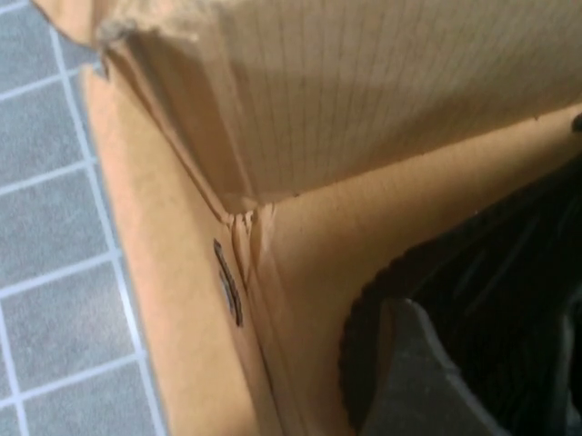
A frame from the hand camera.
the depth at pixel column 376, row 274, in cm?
21.3 cm.
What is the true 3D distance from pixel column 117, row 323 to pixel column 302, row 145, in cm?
10.8 cm.
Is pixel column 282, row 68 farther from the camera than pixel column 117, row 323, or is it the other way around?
Pixel column 117, row 323.
